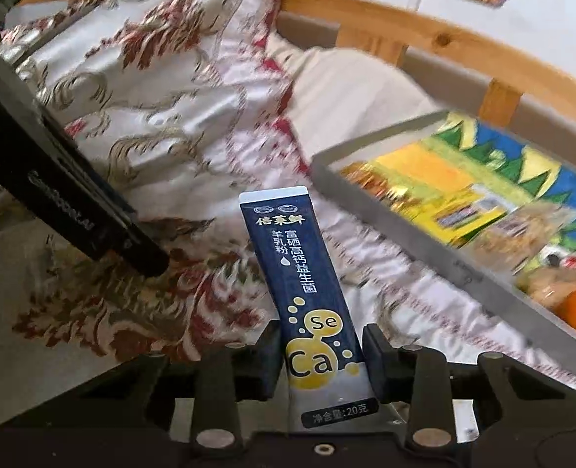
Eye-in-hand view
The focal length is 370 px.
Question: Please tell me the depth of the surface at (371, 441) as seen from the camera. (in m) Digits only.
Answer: 0.055

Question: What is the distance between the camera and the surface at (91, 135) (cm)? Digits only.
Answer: 26.6

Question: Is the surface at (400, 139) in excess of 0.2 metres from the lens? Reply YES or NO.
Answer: YES

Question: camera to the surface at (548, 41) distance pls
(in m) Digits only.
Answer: 0.376

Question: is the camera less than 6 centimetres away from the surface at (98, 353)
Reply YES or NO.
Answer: NO

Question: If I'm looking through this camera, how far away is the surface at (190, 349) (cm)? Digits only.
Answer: 18.9

